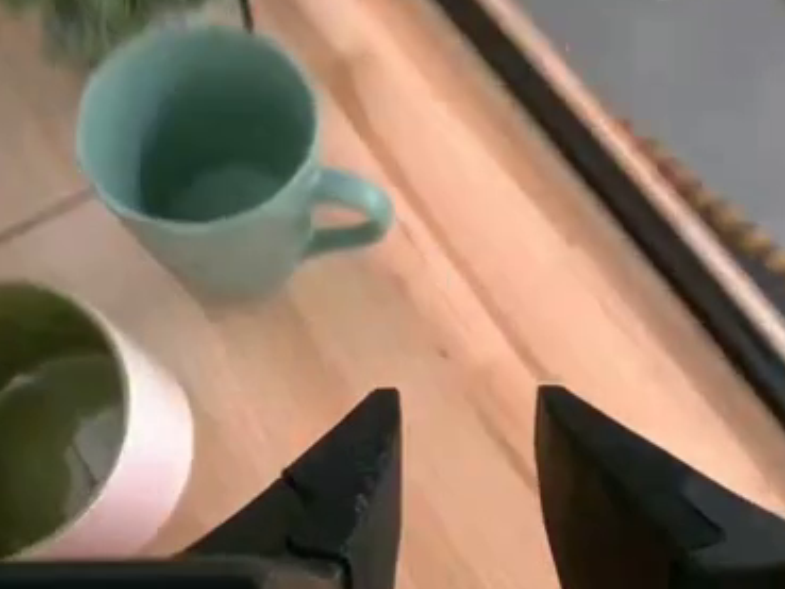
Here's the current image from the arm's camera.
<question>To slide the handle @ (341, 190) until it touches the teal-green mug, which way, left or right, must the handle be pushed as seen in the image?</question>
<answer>left</answer>
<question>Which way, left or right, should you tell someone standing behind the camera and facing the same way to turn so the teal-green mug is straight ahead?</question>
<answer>left</answer>
